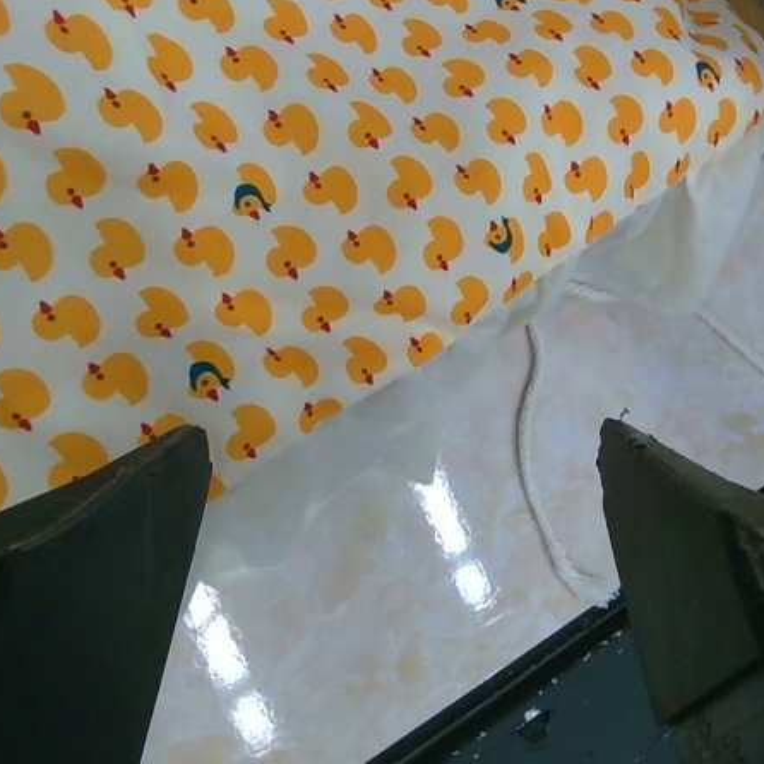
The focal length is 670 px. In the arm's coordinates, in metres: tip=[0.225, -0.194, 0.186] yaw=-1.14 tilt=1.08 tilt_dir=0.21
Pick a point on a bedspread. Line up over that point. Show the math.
Bedspread: at (165, 185)
Spot straight below the gripper: (262, 453)
Error right in the image ≈ -0.052 m
Error up in the image ≈ 0.072 m
Image right, in the arm's axes = (cos(yaw), sin(yaw)) = (cos(-1.14), sin(-1.14)) = (0.418, -0.909)
Image up, in the arm's axes = (-sin(yaw), cos(yaw)) = (0.909, 0.418)
Move = error right × image right + error up × image up = -0.052 × (0.418, -0.909) + 0.072 × (0.909, 0.418) = (0.044, 0.077) m
Target = tip + move = (0.225, -0.194) + (0.044, 0.077) = (0.269, -0.117) m
Distance to move = √(0.044² + 0.077²) = 0.089 m
Lined up before moving (within 0.02 m)? 0.089 ≥ 0.02, so no
